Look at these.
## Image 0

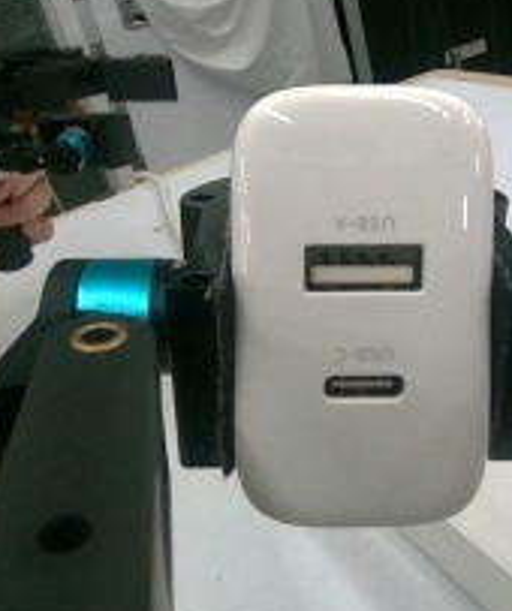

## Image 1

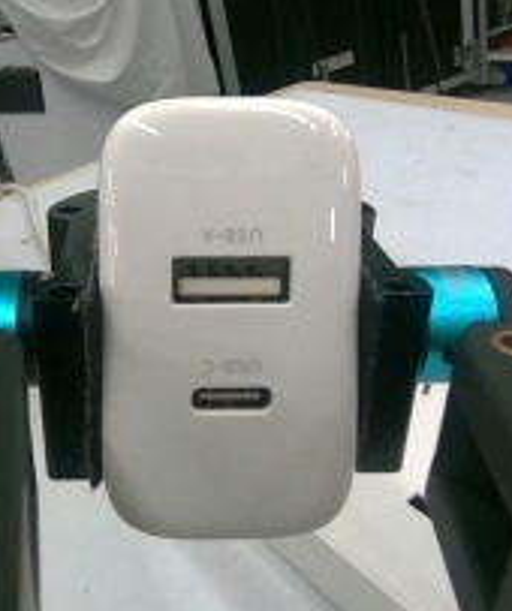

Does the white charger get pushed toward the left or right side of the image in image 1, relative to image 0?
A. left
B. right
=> A. left
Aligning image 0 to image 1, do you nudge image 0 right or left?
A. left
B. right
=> A. left
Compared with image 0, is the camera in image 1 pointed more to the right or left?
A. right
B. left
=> A. right
